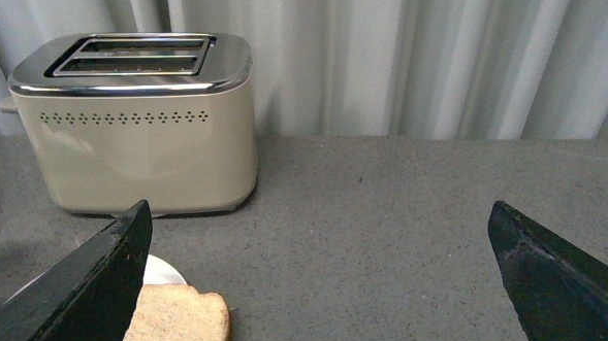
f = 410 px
Prompt: If the gripper's shell got scuffed by the toaster, which side, right or left in the camera's view, would the scuff most likely be on?
Response: left

Prompt: Suppose a robot drags the toaster a little to the right. Relative to the image, is that away from the centre or toward the centre?
Response: toward the centre

